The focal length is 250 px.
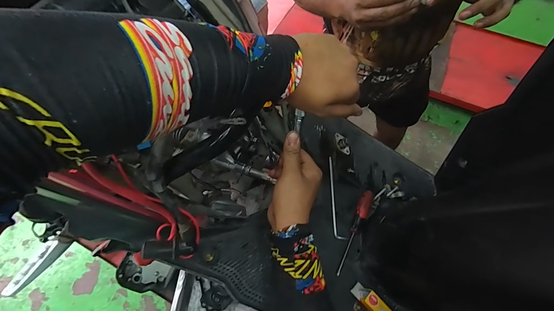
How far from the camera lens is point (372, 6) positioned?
44.2 cm

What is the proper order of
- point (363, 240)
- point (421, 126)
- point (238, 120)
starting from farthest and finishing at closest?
point (421, 126)
point (363, 240)
point (238, 120)

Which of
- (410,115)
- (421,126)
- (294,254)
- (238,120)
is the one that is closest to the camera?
(238,120)

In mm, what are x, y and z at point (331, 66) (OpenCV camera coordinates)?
(61, -100, 283)

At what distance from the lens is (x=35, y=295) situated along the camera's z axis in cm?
128.5

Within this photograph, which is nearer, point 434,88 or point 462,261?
point 462,261

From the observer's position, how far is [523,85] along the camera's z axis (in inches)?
13.07

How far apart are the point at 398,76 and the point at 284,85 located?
0.622 m

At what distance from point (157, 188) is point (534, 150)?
18.56 inches

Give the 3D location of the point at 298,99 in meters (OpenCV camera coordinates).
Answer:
(0.025, -0.066, 0.300)

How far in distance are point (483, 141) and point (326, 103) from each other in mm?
289

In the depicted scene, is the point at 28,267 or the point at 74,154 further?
the point at 28,267

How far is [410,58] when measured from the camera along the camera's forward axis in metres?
0.655

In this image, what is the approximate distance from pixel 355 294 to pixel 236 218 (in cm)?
24.3

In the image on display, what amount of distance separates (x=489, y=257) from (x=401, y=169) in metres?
0.261

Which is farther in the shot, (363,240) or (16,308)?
(16,308)

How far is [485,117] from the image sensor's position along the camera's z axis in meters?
0.392

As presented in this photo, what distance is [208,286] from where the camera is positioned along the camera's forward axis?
0.652 meters

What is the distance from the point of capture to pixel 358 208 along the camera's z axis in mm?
481

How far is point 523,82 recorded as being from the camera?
331 mm

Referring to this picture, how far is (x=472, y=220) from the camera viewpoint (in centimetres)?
33.2

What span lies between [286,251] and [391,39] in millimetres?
541

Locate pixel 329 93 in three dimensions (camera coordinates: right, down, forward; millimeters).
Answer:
(60, -71, 291)
